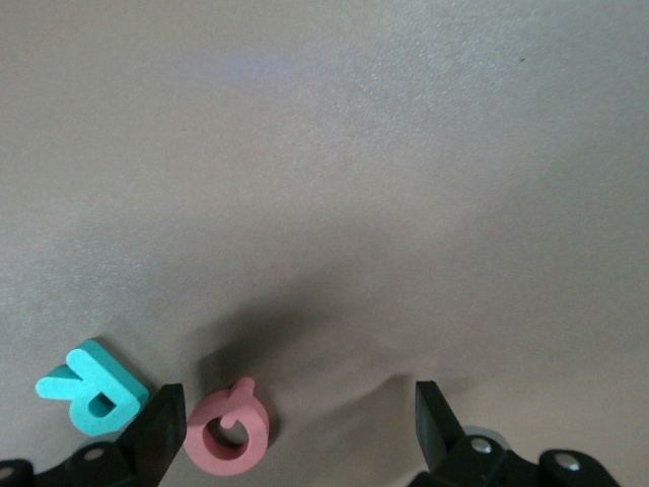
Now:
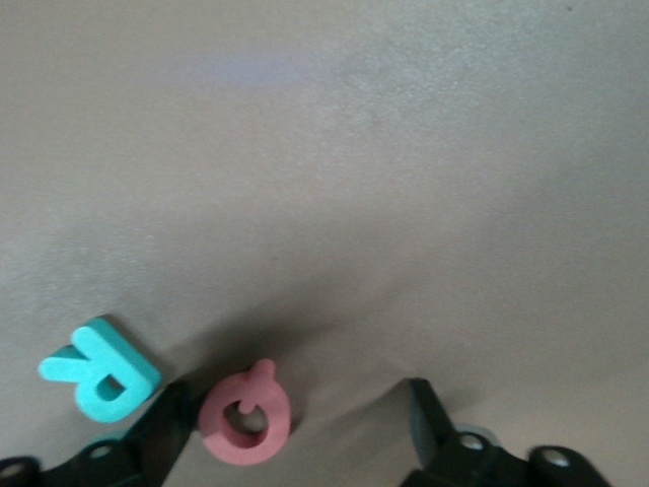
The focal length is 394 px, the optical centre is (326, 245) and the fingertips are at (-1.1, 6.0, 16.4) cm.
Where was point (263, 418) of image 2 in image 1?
[243, 432]
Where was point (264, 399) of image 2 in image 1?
[244, 415]
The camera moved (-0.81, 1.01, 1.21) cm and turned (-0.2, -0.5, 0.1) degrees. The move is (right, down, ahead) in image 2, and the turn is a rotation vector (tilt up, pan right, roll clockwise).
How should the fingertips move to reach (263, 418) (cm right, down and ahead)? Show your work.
Same point in image 1: (243, 432)
Lens distortion: small
Without the rotation = (243, 432) rotated by (0.2, 0.5, -0.1) degrees = (247, 430)
Parallax in x = 247 - 263 = -16 px
Pixels from centre = 247 - 326 = -79 px
Depth = (focal length * move right - pixels from centre * move ahead) / parallax = (394 * (-0.81) - (-79) * 1.21) / (-16) = (-319.14 - (-95.59)) / (-16) = -223.55 / (-16) = 14.0 cm
Right of the camera = (x - centre x) * depth / focal length = (263 - 326) * 14.0 / 394 = -2.2 cm
Down from the camera = (y - centre y) * depth / focal length = (418 - 245) * 14.0 / 394 = 6.1 cm
Offset = (right, down, depth) - fingertips = (-2.2, 6.1, 14.0) - (-1.1, 6.0, 16.4) = (-1.1, 0.1, -2.4) cm
Between the fingers? yes
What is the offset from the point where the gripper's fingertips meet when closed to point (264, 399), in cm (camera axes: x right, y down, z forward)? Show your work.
Same point in image 1: (244, 415)
Lens distortion: small
Without the rotation = (244, 415) rotated by (0.2, 0.5, -0.1) degrees = (248, 413)
Parallax in x = 248 - 264 = -16 px
Pixels from centre = 248 - 326 = -78 px
Depth = (focal length * move right - pixels from centre * move ahead) / parallax = (394 * (-0.81) - (-78) * 1.21) / (-16) = (-319.14 - (-94.38)) / (-16) = -224.76 / (-16) = 14.0 cm
Right of the camera = (x - centre x) * depth / focal length = (264 - 326) * 14.0 / 394 = -2.2 cm
Down from the camera = (y - centre y) * depth / focal length = (399 - 245) * 14.0 / 394 = 5.5 cm
Offset = (right, down, depth) - fingertips = (-2.2, 5.5, 14.0) - (-1.1, 6.0, 16.4) = (-1.1, -0.5, -2.4) cm
Between the fingers? yes
